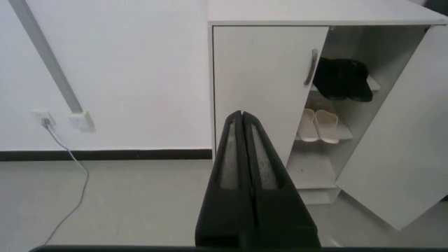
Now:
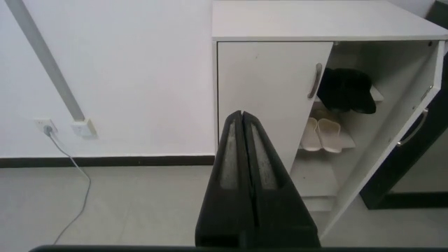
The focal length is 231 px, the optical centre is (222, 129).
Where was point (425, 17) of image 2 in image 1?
[424, 4]
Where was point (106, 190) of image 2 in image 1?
[104, 183]
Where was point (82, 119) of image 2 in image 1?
[80, 111]
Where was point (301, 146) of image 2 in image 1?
[298, 137]
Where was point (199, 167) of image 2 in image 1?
[197, 161]
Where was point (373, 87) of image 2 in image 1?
[370, 76]
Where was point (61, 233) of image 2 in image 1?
[57, 227]
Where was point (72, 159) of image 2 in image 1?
[70, 152]
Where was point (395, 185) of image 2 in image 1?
hidden
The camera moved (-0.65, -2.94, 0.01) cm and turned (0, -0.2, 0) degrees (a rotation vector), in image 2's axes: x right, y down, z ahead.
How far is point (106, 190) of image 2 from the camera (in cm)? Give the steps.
In image 1: (104, 183)
Lens distortion: small
Without the rotation = (104, 183) rotated by (0, 0.2, 0) degrees = (105, 183)
Parallax in y = 183 − 190 = -7 px, too small to triangulate
Depth ≈ 98.6 cm
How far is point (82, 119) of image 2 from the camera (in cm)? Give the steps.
In image 1: (80, 111)
Lens distortion: small
Without the rotation = (80, 111) rotated by (0, 0.2, 0) degrees = (81, 111)
Parallax in y = 111 − 119 = -8 px, too small to triangulate
Depth ≈ 87.1 cm
